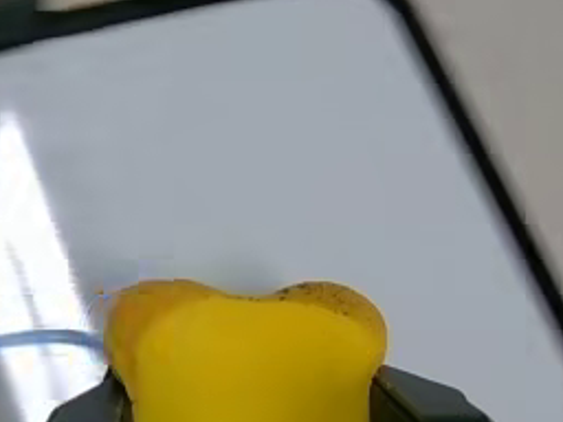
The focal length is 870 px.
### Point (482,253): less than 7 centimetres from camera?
Nope.

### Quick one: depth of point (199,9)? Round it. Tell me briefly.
It's about 15 centimetres away.

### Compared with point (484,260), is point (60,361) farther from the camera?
Nope.

